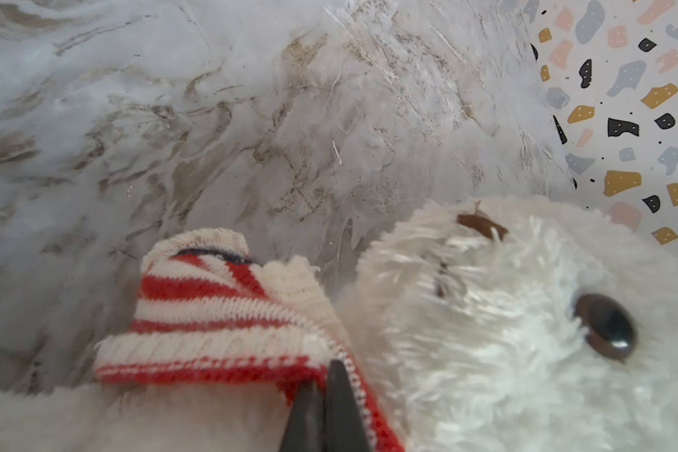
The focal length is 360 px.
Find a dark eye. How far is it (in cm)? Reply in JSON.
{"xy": [611, 336], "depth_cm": 9.6}
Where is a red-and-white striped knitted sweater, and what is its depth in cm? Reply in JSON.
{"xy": [235, 321], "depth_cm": 10.1}
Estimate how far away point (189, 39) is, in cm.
21.7
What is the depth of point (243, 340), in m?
0.095
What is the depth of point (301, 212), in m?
0.241
